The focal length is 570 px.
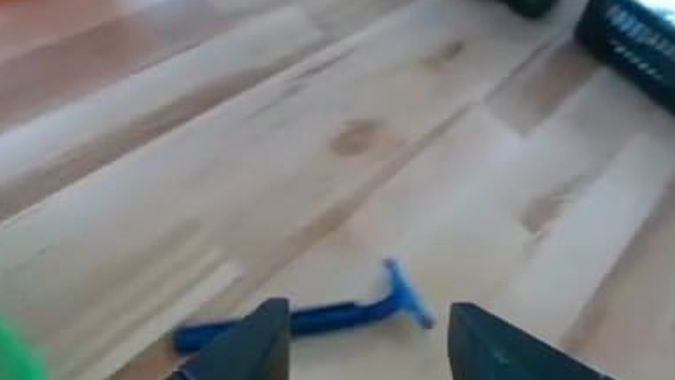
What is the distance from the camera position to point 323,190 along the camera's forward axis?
303 mm

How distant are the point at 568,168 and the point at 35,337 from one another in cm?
31.6

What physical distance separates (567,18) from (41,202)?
0.411 m

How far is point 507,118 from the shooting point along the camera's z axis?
37.9cm

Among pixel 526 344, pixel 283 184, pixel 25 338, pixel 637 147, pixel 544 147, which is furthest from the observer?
pixel 637 147

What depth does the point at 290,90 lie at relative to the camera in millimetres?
336

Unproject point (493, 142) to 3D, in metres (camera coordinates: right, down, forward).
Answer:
(0.097, -0.029, 0.362)

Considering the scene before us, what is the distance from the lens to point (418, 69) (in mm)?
380

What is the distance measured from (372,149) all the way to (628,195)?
175 mm

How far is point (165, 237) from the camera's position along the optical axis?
0.261 m

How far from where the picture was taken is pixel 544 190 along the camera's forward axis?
0.352m

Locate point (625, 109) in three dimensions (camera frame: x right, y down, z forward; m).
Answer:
(0.209, -0.058, 0.424)

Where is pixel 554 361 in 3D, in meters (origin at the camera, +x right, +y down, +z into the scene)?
(0.029, 0.023, 0.076)

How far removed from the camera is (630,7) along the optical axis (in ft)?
1.390

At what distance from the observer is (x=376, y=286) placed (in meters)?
0.279

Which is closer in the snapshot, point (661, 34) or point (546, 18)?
point (661, 34)

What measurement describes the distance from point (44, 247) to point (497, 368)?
221 mm

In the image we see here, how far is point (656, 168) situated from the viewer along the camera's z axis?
396 millimetres

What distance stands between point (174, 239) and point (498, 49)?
0.906 feet

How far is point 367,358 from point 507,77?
23.7cm

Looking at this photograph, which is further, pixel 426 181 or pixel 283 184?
pixel 426 181

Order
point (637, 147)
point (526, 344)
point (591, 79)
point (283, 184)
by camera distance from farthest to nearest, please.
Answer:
point (591, 79)
point (637, 147)
point (283, 184)
point (526, 344)

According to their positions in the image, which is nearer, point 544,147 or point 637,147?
point 544,147
